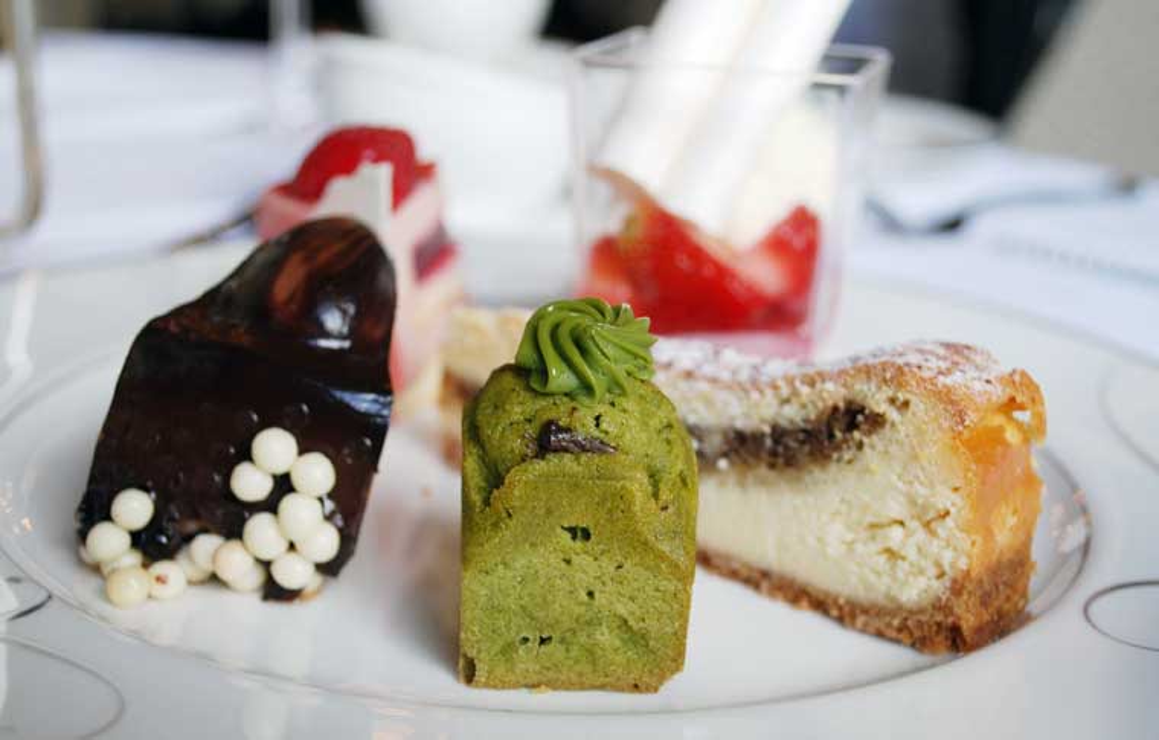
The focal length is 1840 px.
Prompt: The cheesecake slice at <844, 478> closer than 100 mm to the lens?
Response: No

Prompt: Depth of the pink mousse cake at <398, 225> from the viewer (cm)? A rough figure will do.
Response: 29

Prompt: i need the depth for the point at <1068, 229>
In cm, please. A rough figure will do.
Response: 39

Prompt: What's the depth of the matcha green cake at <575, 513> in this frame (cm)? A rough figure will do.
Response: 22

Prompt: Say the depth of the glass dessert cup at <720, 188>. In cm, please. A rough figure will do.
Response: 29

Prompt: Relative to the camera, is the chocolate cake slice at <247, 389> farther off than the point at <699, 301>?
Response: No

